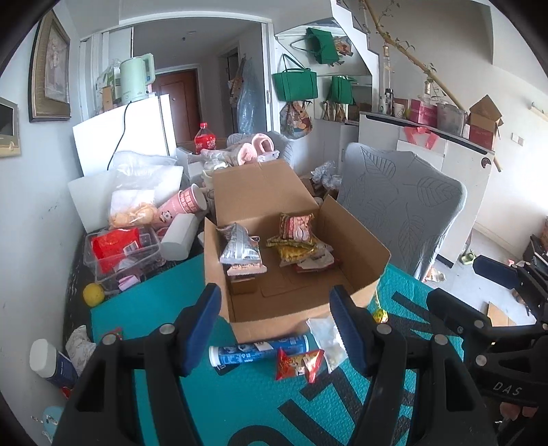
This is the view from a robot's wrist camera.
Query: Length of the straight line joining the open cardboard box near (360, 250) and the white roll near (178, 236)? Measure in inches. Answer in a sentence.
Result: In the real scene, the open cardboard box near (360, 250) and the white roll near (178, 236) are separated by 15.8in, point to point.
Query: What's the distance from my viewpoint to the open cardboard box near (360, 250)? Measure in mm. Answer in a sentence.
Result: Measured from the camera, the open cardboard box near (360, 250) is 344mm away.
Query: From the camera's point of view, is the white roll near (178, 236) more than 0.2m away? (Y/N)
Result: Y
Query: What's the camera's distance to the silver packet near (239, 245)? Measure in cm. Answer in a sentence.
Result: Seen from the camera, the silver packet near (239, 245) lies at a depth of 34.6cm.
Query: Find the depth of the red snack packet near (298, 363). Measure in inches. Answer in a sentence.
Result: The red snack packet near (298, 363) sits 9.3in from the camera.
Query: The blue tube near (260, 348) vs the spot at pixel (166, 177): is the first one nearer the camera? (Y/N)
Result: Y
